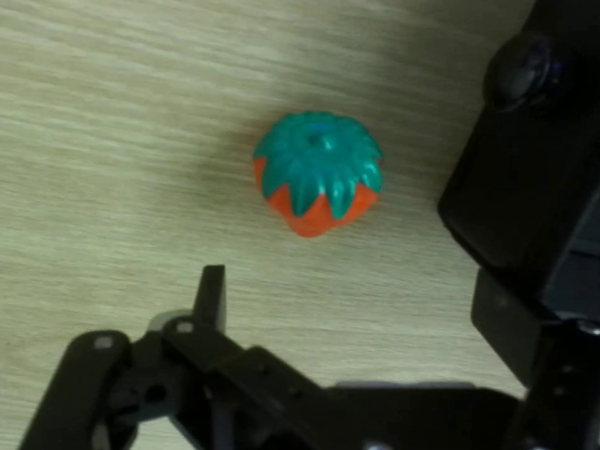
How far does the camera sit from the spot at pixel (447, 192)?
19.9 centimeters.
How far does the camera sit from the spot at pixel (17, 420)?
24.4 centimeters.
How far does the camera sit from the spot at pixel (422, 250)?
21.8 centimeters.
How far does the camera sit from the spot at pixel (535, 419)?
7.9 centimeters.
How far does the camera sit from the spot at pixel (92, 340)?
10.2 centimeters.
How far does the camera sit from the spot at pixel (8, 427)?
24.5 centimeters.
